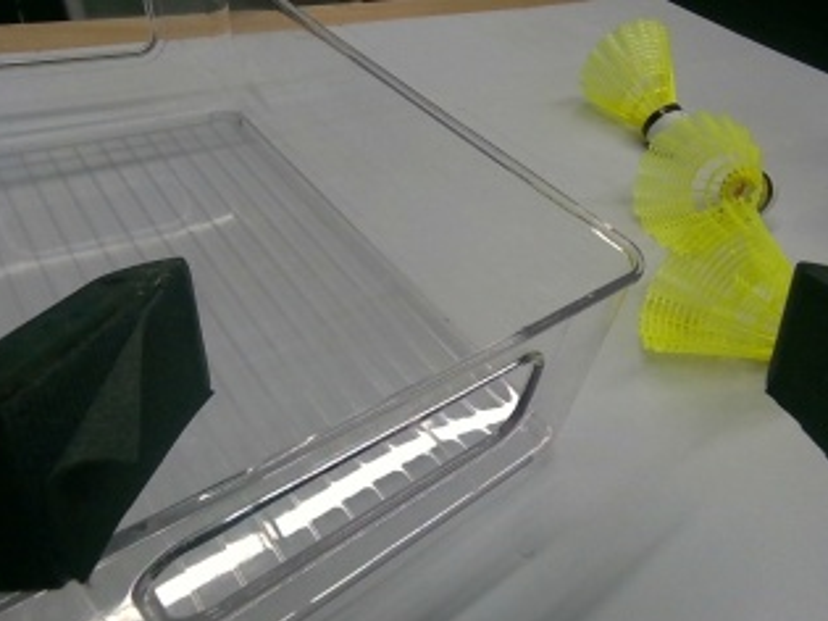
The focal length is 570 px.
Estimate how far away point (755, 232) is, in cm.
20.3
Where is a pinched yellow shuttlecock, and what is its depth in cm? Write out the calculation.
Pixel: (629, 85)
Opposite edges: (582, 73), (671, 73)
Apparent size = 671 - 582 = 89 px
Real size ~ 5.5 cm
Distance from the camera = focal length * real size / apparent size = 570 * 5.5 / 89 = 35.2 cm
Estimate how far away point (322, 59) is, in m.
0.213
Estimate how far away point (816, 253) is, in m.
0.304
